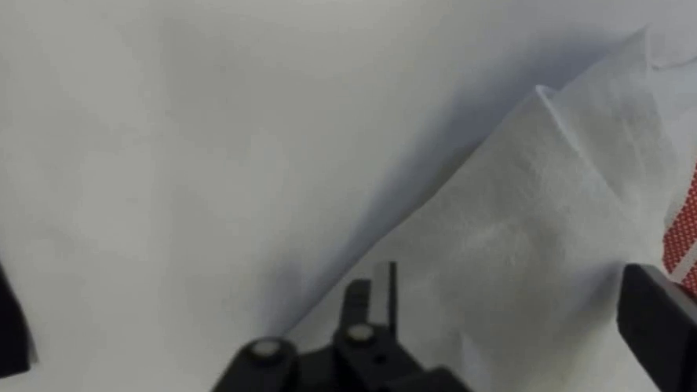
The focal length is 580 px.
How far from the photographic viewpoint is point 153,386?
0.785ft

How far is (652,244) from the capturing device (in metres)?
0.165

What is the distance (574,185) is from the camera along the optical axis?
162 mm

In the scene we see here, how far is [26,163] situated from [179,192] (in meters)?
0.054

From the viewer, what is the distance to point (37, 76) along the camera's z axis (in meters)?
0.208

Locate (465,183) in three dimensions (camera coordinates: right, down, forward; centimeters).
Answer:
(3.6, -0.4, 17.5)

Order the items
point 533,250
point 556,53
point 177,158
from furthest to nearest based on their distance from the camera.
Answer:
1. point 177,158
2. point 556,53
3. point 533,250

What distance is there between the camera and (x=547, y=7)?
18.7 cm

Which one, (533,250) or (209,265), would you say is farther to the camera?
(209,265)

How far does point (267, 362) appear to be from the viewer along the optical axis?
0.108m

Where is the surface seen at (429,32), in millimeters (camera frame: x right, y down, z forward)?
(27, -54, 192)

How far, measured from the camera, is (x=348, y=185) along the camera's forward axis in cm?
20.9

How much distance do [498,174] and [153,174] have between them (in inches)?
4.80

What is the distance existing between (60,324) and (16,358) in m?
0.023

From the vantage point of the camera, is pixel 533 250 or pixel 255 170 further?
pixel 255 170

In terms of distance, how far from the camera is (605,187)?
161mm

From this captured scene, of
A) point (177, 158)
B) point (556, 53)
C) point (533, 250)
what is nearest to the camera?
point (533, 250)

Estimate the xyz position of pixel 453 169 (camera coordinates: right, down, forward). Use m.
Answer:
(0.038, -0.010, 0.204)

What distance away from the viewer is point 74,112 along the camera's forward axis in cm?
21.0

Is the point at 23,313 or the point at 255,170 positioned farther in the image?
the point at 23,313

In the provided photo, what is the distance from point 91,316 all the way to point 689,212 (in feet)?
0.725

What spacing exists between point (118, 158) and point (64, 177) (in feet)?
0.070

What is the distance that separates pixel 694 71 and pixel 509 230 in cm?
7.6
